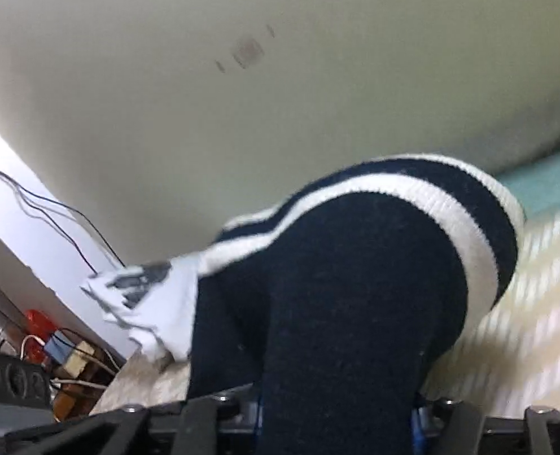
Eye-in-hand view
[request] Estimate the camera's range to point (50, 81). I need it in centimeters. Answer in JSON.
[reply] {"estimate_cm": 56.8}
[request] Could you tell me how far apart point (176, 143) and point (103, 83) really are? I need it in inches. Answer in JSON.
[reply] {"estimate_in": 5.6}
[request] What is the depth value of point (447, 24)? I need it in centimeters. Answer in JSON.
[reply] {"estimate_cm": 30.8}
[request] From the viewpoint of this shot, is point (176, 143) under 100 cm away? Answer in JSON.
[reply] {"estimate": true}
